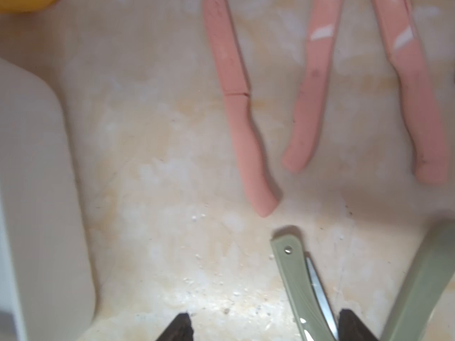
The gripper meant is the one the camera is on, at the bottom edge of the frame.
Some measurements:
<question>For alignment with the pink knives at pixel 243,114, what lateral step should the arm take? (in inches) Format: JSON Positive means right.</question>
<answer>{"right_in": -0.6}</answer>
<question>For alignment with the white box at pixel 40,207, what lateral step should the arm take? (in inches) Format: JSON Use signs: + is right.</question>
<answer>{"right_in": -6.2}</answer>
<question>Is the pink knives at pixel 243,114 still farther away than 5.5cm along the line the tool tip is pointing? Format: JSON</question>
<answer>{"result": true}</answer>
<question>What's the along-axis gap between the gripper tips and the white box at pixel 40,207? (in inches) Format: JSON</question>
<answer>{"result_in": 3.3}</answer>
